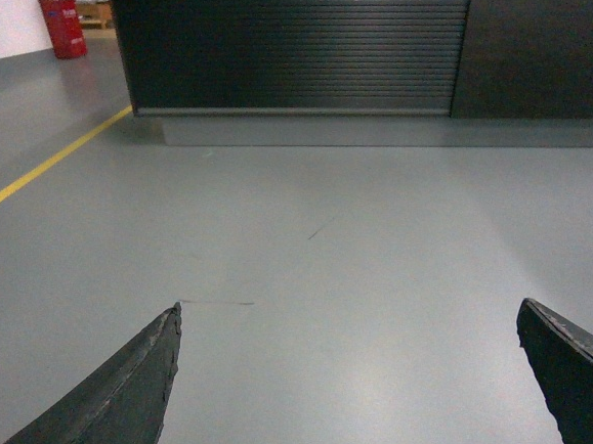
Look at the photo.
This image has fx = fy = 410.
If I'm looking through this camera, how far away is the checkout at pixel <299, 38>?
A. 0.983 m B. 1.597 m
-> B. 1.597 m
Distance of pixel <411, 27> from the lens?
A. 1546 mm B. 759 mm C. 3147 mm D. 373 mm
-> A. 1546 mm
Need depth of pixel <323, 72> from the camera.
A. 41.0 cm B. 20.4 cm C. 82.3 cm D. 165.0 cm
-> D. 165.0 cm
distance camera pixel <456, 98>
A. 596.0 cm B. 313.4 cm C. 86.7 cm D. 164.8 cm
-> D. 164.8 cm
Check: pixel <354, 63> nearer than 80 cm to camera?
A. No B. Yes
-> A. No
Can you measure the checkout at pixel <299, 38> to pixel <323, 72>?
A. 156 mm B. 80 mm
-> A. 156 mm
